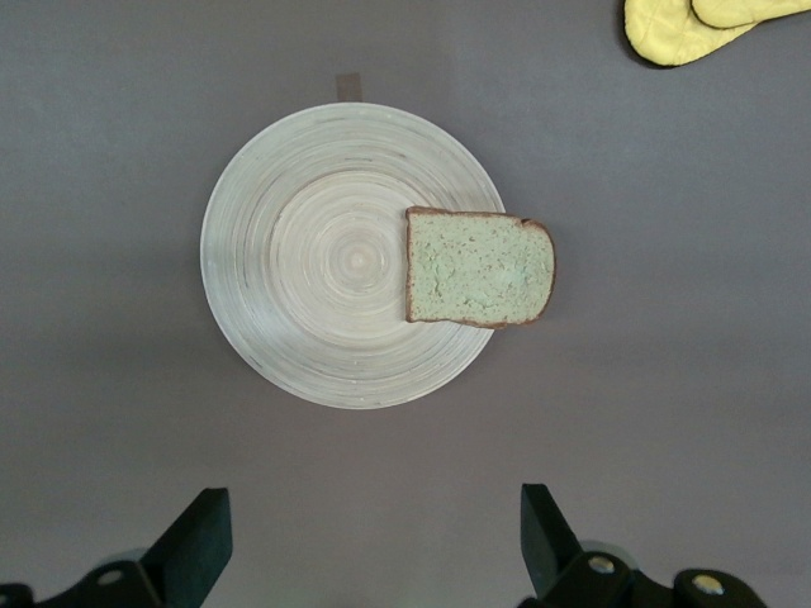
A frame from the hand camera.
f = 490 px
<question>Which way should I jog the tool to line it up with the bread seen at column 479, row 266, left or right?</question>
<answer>right</answer>
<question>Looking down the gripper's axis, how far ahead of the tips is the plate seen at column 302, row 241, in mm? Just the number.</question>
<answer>346</answer>
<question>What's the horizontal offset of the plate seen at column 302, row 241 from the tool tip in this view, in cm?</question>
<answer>left: 10.0</answer>
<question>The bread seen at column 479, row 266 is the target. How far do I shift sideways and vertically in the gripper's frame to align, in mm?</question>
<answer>right: 77 and up: 76</answer>
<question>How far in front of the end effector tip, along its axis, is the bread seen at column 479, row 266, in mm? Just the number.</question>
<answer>313</answer>
